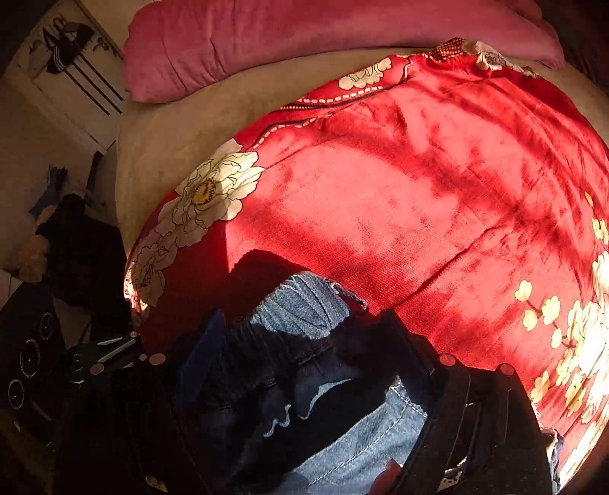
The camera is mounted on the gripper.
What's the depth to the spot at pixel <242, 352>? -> ~9.8 cm.
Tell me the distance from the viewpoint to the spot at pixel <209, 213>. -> ~19.2 cm.
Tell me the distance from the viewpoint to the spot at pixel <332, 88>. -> ~20.7 cm.
